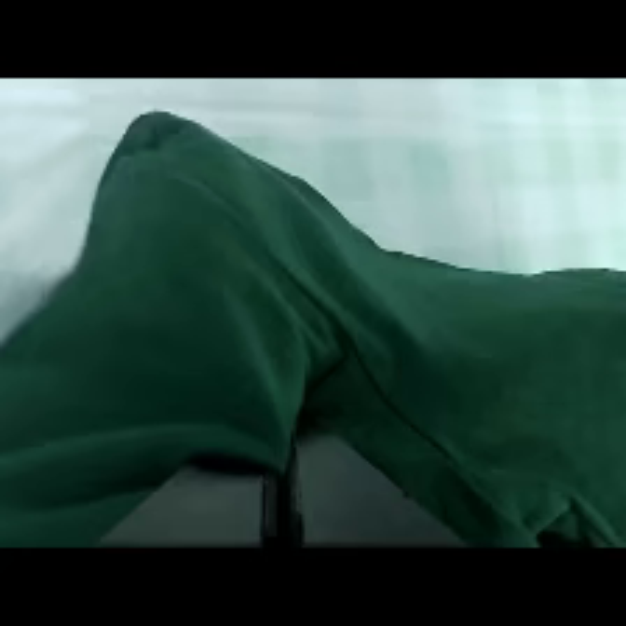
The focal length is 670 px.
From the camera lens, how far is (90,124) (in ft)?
1.080

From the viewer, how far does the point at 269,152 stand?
1.240ft

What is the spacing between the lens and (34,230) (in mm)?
312

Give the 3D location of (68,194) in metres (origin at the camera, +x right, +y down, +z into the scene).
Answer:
(-0.107, -0.062, 0.321)

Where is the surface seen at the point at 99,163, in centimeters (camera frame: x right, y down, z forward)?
(-9.4, -7.8, 32.8)

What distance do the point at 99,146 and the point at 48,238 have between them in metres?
0.053

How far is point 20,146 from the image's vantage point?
312 mm

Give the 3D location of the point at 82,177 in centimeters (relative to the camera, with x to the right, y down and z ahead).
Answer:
(-10.1, -7.1, 32.4)

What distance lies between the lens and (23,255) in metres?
0.308

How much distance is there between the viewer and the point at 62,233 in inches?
12.49

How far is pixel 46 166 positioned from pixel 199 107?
0.089 m

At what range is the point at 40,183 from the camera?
315 mm

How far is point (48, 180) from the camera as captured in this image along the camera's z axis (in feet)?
1.039

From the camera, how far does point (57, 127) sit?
1.054ft
